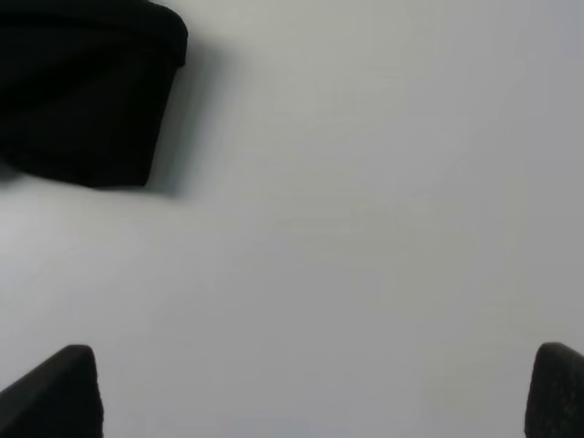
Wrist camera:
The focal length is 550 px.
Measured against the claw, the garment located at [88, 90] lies left.
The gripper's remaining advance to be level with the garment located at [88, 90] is 12 in.
